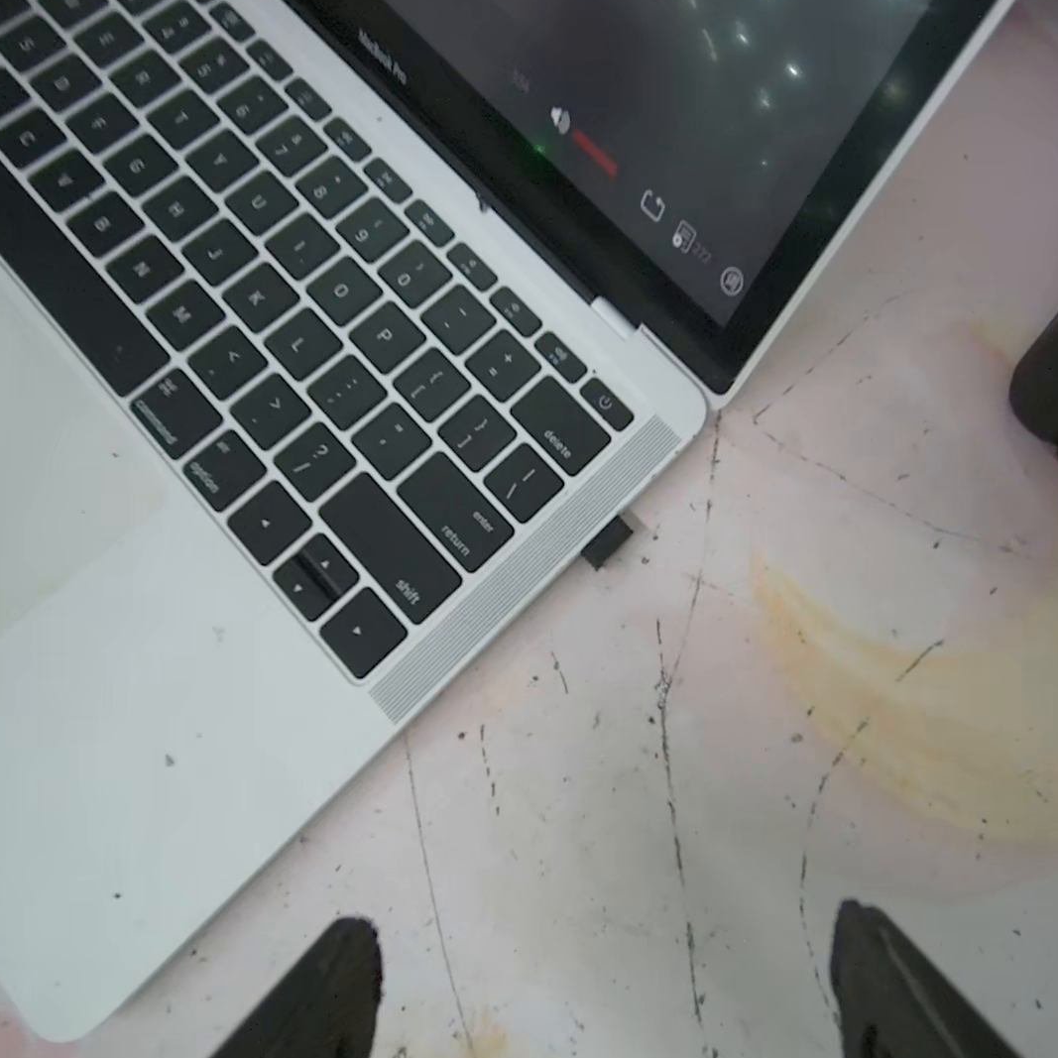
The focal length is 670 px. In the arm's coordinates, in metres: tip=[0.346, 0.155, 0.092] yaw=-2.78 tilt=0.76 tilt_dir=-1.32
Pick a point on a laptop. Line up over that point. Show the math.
Laptop: pixel (195, 322)
Spot straight below the gripper: (570, 875)
Offset right in the image ≈ -0.110 m
Offset up in the image ≈ 0.137 m
Image right, in the arm's axes = (cos(yaw), sin(yaw)) = (cos(-2.78), sin(-2.78)) = (-0.935, -0.354)
Image up, in the arm's axes = (-sin(yaw), cos(yaw)) = (0.354, -0.935)
Move = offset right × image right + offset up × image up = -0.110 × (-0.935, -0.354) + 0.137 × (0.354, -0.935) = (0.151, -0.089) m
New position = tip + move = (0.346, 0.155) + (0.151, -0.089) = (0.497, 0.066) m
Length of the move = √(0.151² + (-0.089)²) = 0.175 m
Lined up before moving (within 0.02 m)? 0.175 ≥ 0.02, so no
